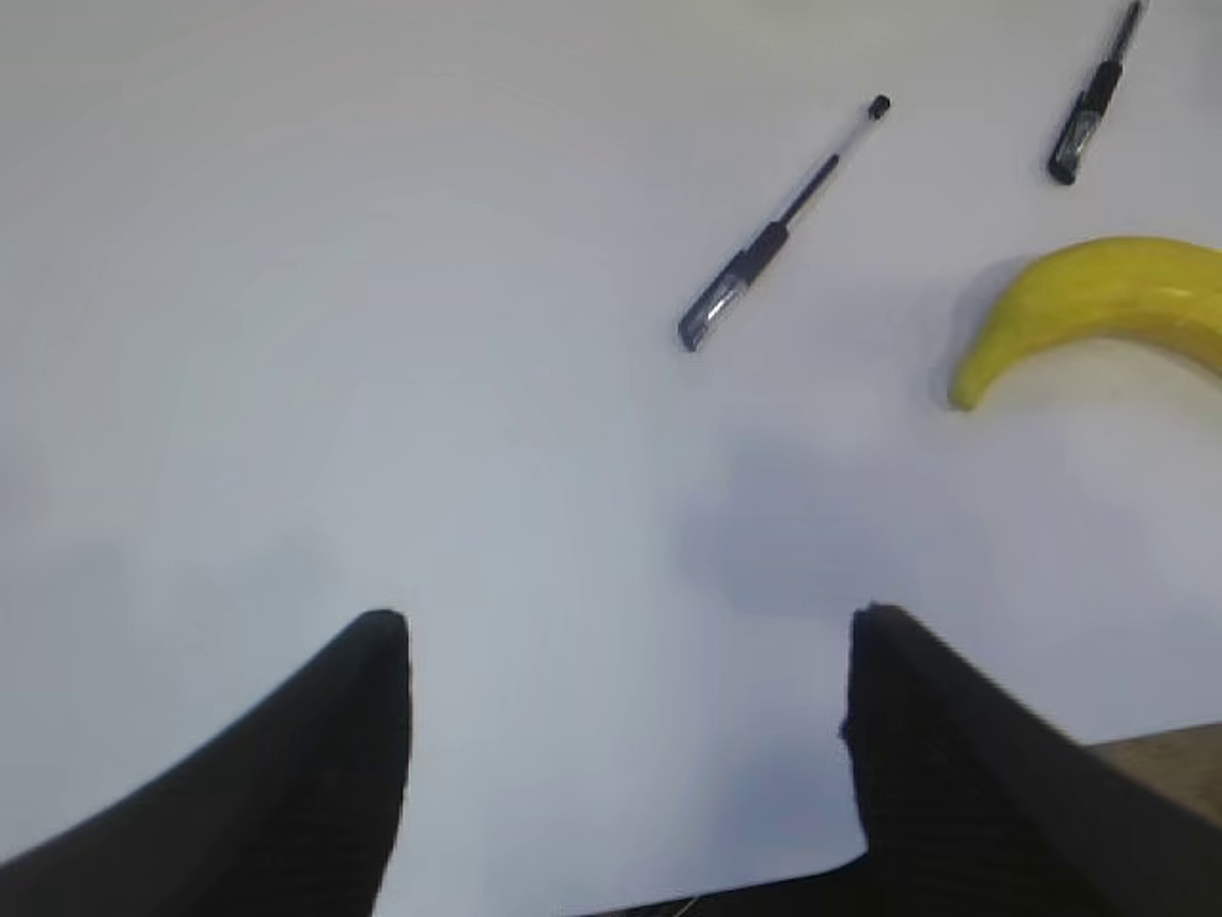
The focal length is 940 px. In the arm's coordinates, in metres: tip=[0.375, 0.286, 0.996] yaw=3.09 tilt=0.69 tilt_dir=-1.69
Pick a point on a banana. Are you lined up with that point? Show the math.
Banana: pixel (1096, 314)
Going straight down, the gripper lands at: (583, 715)
Gap right in the picture ~ 0.194 m
Gap up in the picture ~ 0.149 m
Picture right, in the arm's axes = (cos(yaw), sin(yaw)) = (cos(3.09), sin(3.09)) = (-0.999, 0.052)
Picture up, in the arm's axes = (-sin(yaw), cos(yaw)) = (-0.052, -0.999)
Move = gap right * picture right + gap up * picture up = 0.194 * (-0.999, 0.052) + 0.149 * (-0.052, -0.999) = (-0.202, -0.139) m
Goal = tip + move = (0.375, 0.286) + (-0.202, -0.139) = (0.173, 0.147) m
Distance to move = sqrt((-0.202)**2 + (-0.139)**2) = 0.245 m
Lined up (within 0.02 m)? 0.245 >= 0.02, so no
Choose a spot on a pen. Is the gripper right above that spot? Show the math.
Pen: pixel (785, 222)
Going straight down, the gripper lands at: (583, 715)
Gap right in the picture ~ 0.082 m
Gap up in the picture ~ 0.200 m
Picture right, in the arm's axes = (cos(yaw), sin(yaw)) = (cos(3.09), sin(3.09)) = (-0.999, 0.052)
Picture up, in the arm's axes = (-sin(yaw), cos(yaw)) = (-0.052, -0.999)
Move = gap right * picture right + gap up * picture up = 0.082 * (-0.999, 0.052) + 0.200 * (-0.052, -0.999) = (-0.092, -0.196) m
Goal = tip + move = (0.375, 0.286) + (-0.092, -0.196) = (0.283, 0.090) m
Distance to move = sqrt((-0.092)**2 + (-0.196)**2) = 0.217 m
Lined up (within 0.02 m)? 0.217 >= 0.02, so no
